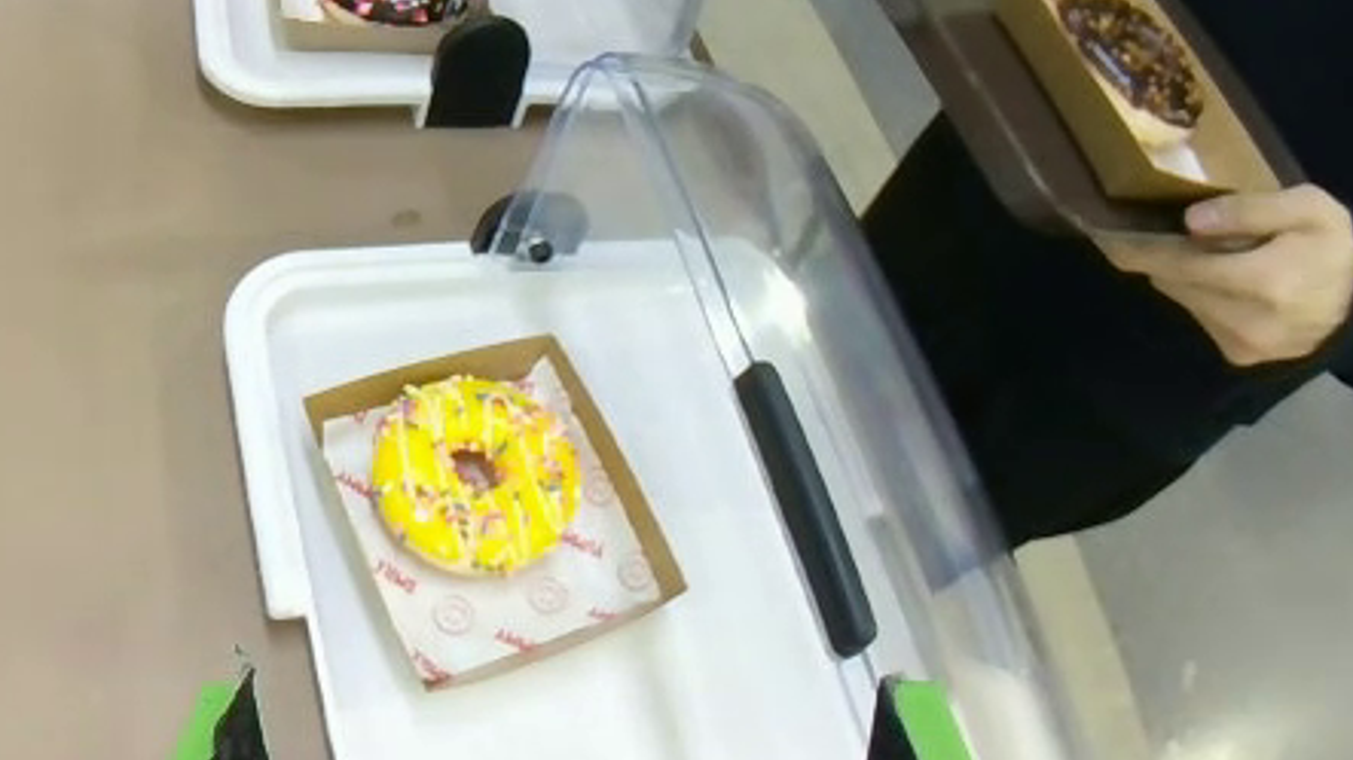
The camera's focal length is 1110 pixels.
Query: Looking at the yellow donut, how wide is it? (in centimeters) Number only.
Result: 9.3
